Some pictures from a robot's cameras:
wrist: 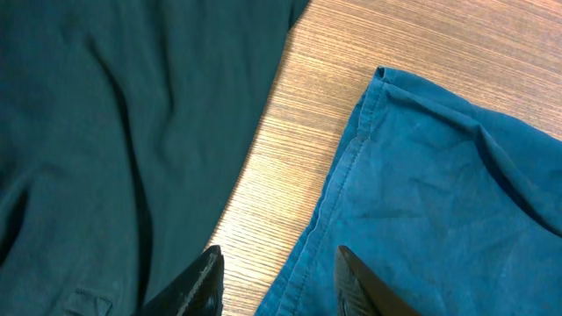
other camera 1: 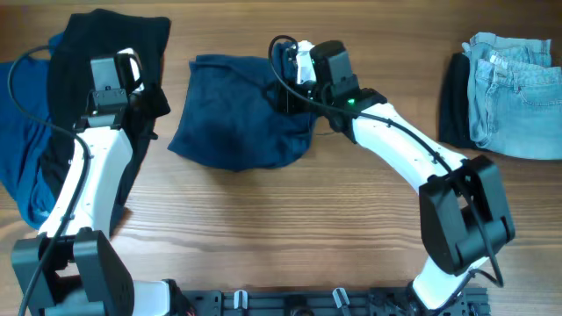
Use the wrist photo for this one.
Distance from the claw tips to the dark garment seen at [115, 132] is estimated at 7.2 inches.
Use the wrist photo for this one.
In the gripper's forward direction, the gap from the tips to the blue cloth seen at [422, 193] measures 5.7 inches.
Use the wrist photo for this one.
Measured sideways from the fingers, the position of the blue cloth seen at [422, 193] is 5.0 inches right.
